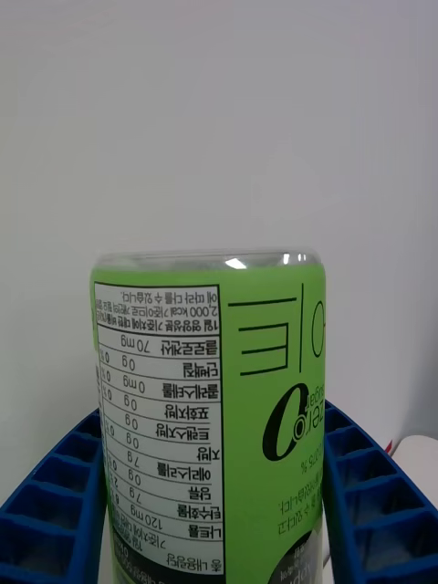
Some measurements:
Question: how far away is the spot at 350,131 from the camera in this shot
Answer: The spot at 350,131 sits about 0.292 meters away.

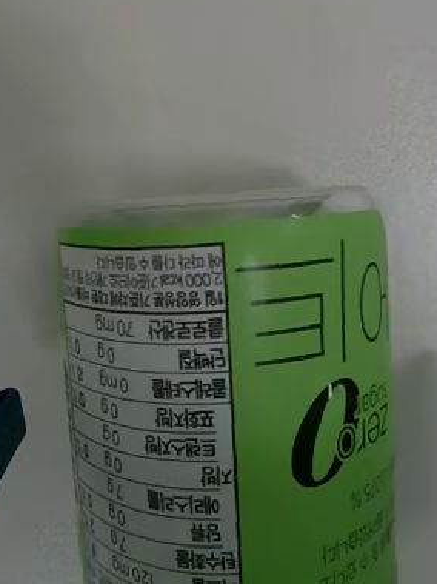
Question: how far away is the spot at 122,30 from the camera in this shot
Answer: The spot at 122,30 sits about 0.145 meters away.

